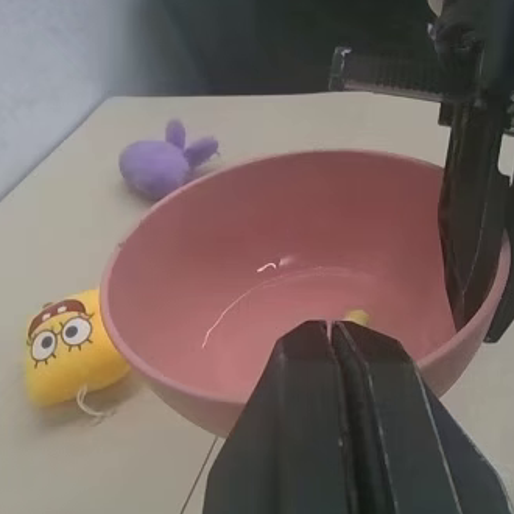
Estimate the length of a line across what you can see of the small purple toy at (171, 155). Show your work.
Actual span ≈ 9.0 cm
Edges: (126, 183), (202, 137)
Span in the image = √((202 − 126)² + (183 − 137)²) = 89 px
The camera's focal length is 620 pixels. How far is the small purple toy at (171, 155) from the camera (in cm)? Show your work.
Depth = focal length × actual span / span in the image = 620 × 9.0 / 89 = 62.7 cm
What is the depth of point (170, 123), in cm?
63.7
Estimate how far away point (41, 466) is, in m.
0.367
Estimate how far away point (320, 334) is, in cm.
9.0
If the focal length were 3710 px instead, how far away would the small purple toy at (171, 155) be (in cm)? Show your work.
Depth = focal length × actual span / span in the image = 3710 × 9.0 / 89 = 375.2 cm
